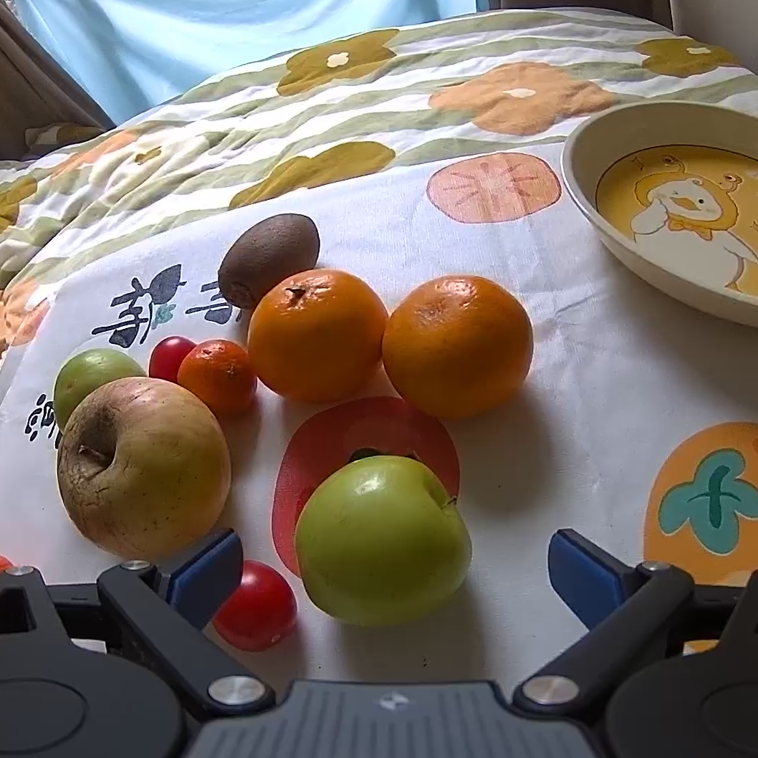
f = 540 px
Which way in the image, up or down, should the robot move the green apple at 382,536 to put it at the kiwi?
up

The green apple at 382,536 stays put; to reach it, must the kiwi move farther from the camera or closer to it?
closer

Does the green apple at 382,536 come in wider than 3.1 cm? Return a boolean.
True

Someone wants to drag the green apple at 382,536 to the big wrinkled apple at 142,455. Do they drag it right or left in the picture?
left

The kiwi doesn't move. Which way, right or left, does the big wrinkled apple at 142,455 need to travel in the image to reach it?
right

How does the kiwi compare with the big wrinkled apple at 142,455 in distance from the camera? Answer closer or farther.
farther

